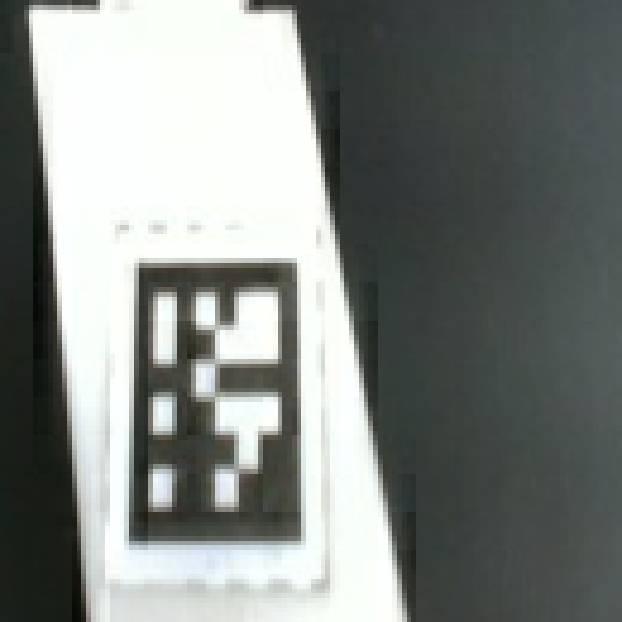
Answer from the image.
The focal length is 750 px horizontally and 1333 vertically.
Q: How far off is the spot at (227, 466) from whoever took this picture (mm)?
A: 84
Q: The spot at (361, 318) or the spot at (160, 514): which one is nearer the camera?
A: spot at (160, 514)
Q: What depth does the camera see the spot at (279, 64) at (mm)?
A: 98
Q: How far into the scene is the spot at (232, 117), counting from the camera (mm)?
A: 95
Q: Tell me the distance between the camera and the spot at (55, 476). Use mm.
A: 119
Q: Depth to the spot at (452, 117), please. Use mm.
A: 140
